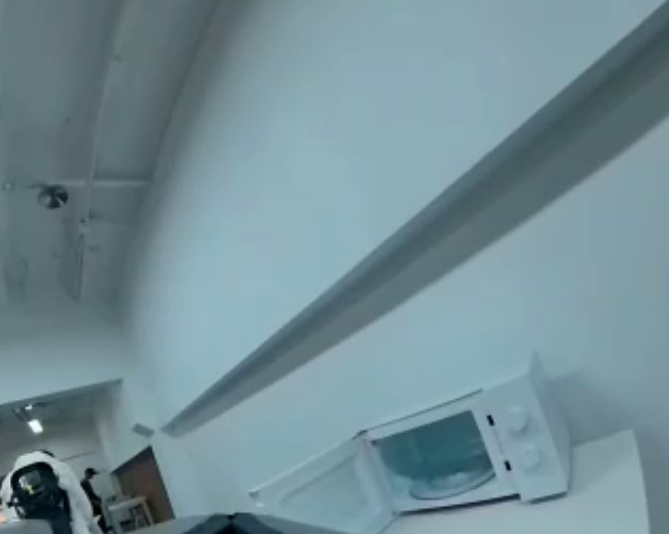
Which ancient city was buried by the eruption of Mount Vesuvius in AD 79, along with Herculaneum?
Pompeii
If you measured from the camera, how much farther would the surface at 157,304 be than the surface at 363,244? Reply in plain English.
About 1.21 meters further away.
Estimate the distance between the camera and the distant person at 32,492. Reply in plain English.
Looks like 0.90 meters.
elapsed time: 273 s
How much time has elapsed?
273 s
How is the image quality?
It is somewhat soft and dim, with a bluish tint.
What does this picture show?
A tilted view of a large white-walled room, with an open white microwave on a white surface and people in the background.
